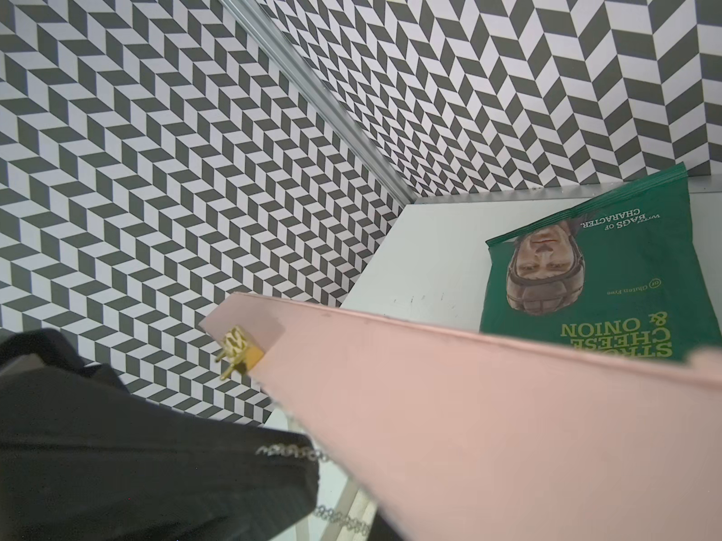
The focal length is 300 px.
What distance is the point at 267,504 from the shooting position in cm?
8.2

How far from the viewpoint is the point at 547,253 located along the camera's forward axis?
0.299 m

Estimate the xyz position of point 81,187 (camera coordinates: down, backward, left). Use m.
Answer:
(-0.104, -0.458, 0.372)

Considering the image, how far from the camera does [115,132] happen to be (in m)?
0.466

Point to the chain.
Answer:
(292, 451)

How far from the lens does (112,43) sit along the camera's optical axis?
453 millimetres

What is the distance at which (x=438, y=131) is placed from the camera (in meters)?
0.427

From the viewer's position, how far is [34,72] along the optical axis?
425 millimetres

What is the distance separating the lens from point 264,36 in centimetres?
51.6

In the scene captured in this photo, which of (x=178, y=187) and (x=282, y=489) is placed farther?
(x=178, y=187)

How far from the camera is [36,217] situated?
0.442 metres

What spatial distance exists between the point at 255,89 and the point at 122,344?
1.416 feet

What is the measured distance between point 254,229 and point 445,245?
340 millimetres

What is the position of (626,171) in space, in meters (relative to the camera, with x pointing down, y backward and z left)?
(-0.095, -0.281, -0.270)

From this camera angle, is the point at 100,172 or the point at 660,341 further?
the point at 100,172

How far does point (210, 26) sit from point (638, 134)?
581mm

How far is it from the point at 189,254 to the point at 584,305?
551 millimetres

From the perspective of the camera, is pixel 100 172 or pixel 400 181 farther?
pixel 400 181
